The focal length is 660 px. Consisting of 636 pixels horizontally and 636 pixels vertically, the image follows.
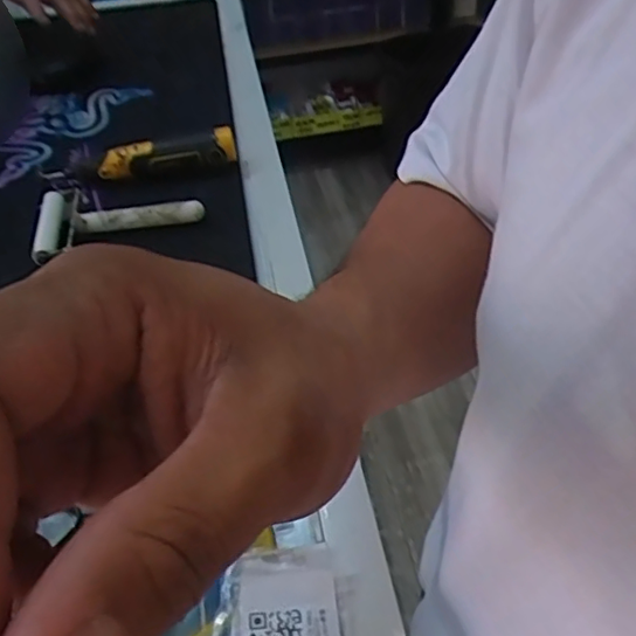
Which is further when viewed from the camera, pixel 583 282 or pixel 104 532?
pixel 583 282

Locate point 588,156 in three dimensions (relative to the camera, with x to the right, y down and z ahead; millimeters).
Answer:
(78, -47, 190)

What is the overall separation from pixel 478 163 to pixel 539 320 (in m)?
0.14

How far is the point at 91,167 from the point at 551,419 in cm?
44.8

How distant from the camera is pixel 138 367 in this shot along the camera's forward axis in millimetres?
134

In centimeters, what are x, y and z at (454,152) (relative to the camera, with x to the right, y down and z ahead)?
(6.8, -8.3, 33.1)

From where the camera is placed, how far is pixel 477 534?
0.825 ft

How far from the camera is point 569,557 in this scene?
19.8 centimetres

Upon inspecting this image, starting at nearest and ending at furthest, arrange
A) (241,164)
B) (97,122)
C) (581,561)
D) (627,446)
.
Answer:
(627,446) < (581,561) < (241,164) < (97,122)

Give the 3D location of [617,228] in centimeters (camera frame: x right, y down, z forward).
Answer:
(7.9, -2.4, 17.5)

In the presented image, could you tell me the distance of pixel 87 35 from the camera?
0.71 m

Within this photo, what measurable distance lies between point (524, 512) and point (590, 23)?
0.505 ft

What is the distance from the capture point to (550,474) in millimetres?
197

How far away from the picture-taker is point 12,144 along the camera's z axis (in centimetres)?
60.1

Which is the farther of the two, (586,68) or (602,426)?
(586,68)

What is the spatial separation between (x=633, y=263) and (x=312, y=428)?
0.312ft

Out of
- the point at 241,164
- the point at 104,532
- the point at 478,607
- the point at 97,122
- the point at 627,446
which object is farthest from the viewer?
the point at 97,122

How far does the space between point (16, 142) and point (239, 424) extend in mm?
570

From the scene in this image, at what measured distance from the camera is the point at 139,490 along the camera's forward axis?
0.11m

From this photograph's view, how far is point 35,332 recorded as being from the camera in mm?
115

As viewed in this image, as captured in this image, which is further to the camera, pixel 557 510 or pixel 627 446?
pixel 557 510

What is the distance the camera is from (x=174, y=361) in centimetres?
13.5

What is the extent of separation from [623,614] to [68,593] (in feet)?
0.50
